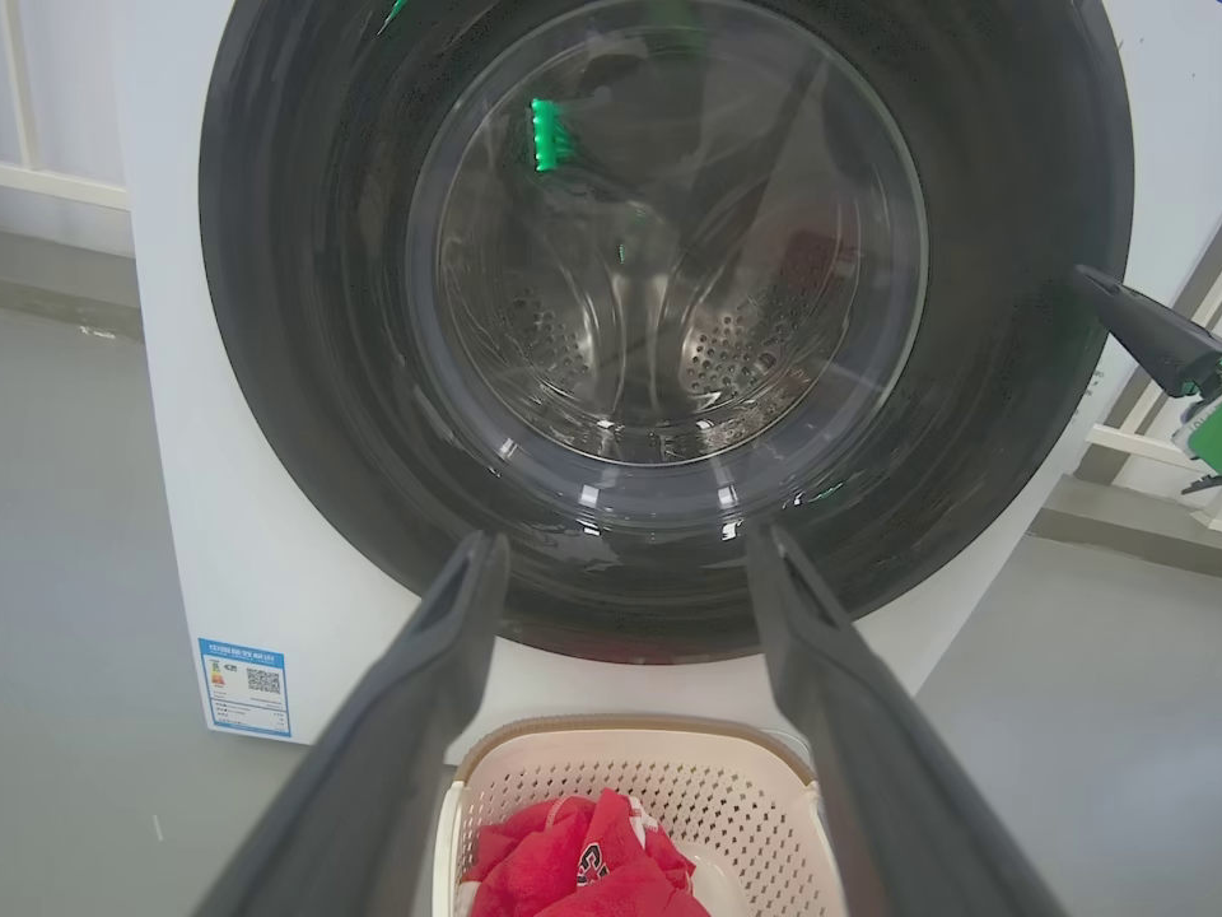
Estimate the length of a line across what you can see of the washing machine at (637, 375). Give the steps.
Real span: about 58.8 cm
Endpoints: (150, 375), (1123, 375)
Span in the image = 1123 - 150 = 973 px
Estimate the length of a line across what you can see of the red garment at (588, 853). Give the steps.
Real span: about 14.9 cm
Endpoints: (476, 853), (679, 853)
Span in the image = 679 - 476 = 203 px
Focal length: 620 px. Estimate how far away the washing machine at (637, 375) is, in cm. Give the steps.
Depth = focal length * real span / span in the image = 620 * 58.8 / 973 = 37.5 cm
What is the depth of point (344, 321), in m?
0.33
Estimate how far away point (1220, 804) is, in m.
0.73
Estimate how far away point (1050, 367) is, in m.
0.33
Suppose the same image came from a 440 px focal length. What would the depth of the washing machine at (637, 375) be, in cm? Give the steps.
Depth = focal length * real span / span in the image = 440 * 58.8 / 973 = 26.6 cm
